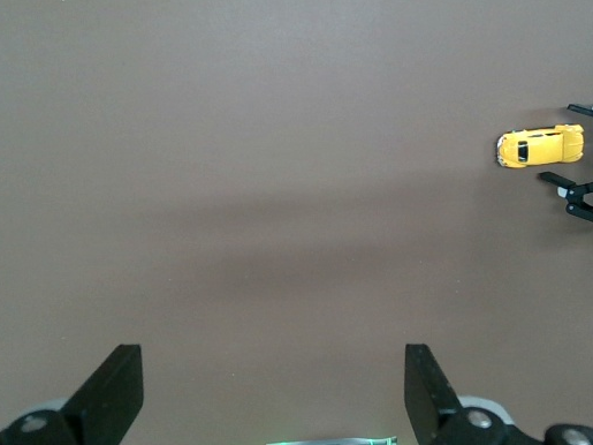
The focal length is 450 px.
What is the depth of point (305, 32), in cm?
54.2
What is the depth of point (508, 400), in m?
0.650
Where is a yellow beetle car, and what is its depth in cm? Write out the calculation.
Pixel: (559, 143)
Endpoints: (497, 151), (583, 141)
Span in the image = √((583 - 497)² + (151 - 141)²) = 87 px
True span ≈ 10.1 cm
Distance from the camera = focal length · true span / span in the image = 450 · 10.1 / 87 = 52.2 cm
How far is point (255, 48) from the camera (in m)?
0.545
